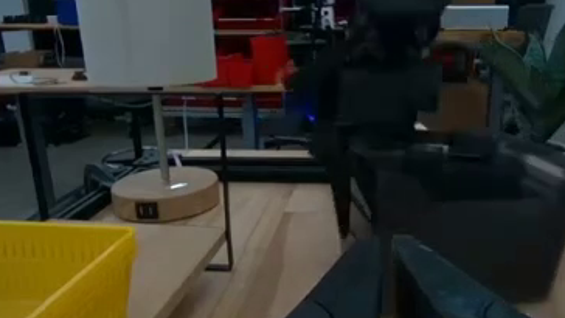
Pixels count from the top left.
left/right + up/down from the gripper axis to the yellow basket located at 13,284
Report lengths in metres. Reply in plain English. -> To center the yellow basket located at 13,284 on the tool axis, the gripper moves 0.244 m to the left and 0.135 m down.
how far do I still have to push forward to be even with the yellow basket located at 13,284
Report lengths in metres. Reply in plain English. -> The approach depth from the fingertips to the yellow basket located at 13,284 is about 0.203 m.
